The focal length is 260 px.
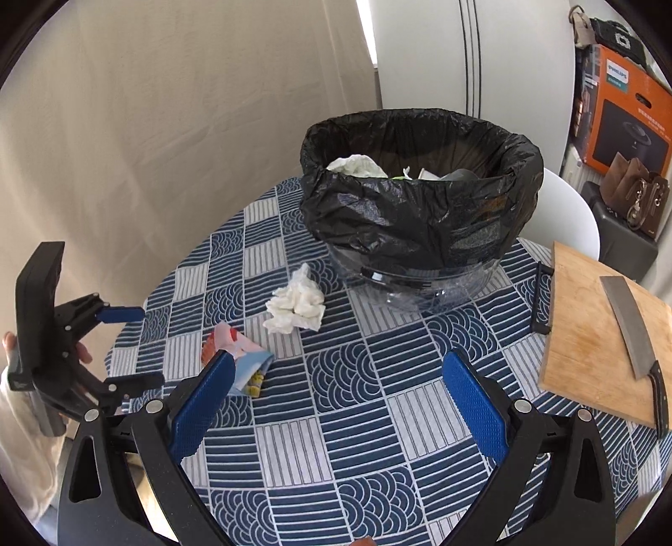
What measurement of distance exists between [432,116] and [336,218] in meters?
0.24

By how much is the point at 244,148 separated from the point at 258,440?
0.74m

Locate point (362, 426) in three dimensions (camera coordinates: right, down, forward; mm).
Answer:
(28, 149, 230)

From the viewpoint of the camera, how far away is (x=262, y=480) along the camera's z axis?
0.20 metres

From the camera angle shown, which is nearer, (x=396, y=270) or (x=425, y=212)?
(x=425, y=212)

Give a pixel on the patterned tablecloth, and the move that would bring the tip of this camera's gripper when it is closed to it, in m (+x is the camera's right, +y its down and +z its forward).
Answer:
(357, 398), offset (0.023, 0.089, 0.121)

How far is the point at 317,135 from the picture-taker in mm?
261

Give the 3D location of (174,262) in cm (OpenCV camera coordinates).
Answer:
(-44.3, -4.5, 61.8)

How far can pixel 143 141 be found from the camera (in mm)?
416

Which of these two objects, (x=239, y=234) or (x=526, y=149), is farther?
(x=239, y=234)

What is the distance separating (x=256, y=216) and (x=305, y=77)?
0.64m

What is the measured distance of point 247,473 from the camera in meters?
0.21

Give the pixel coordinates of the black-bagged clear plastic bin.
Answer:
(420, 201)

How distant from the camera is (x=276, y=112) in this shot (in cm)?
70.2

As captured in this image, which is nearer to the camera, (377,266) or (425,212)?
(425,212)

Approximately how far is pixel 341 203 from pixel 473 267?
0.432ft

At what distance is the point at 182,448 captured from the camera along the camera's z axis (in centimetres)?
5.9

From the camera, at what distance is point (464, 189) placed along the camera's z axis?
14.8cm

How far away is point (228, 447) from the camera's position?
0.749ft
